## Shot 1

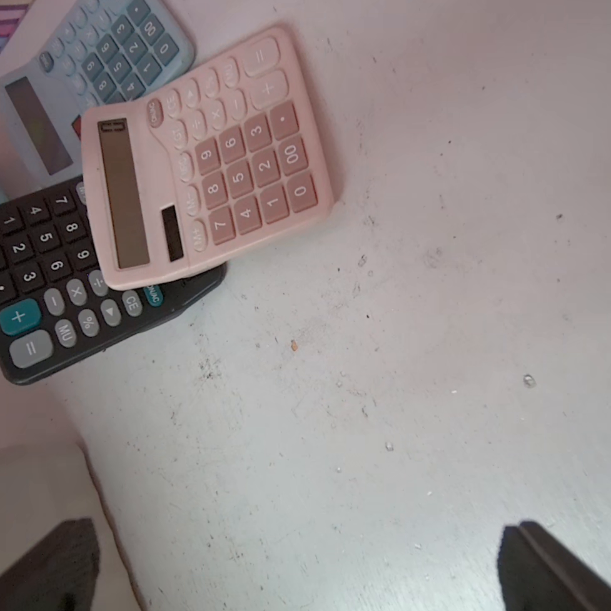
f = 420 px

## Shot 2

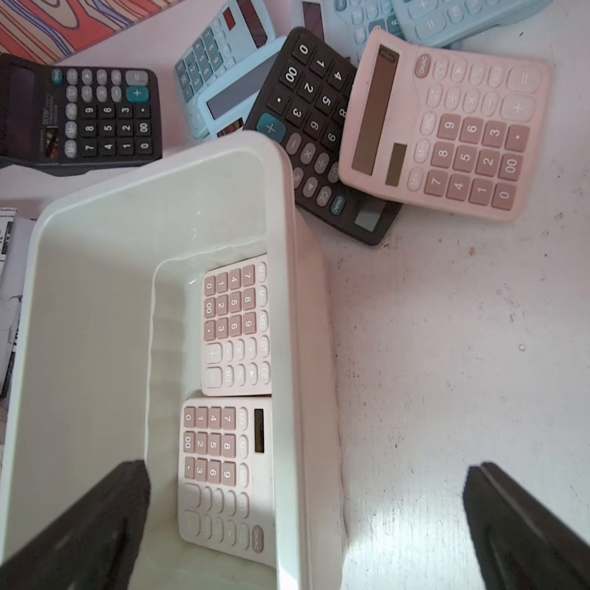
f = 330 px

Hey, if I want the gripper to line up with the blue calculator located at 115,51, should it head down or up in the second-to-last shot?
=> Up
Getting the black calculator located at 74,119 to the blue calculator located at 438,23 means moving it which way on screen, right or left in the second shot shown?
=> Right
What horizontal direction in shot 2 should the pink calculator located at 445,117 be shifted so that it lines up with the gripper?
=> Left
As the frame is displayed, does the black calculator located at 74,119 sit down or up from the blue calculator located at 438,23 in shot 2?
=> Down
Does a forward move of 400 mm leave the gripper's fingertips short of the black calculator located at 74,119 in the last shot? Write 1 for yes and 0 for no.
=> 0
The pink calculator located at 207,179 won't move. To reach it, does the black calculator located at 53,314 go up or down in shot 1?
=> Up
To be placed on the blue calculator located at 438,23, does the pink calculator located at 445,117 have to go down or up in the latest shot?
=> Up
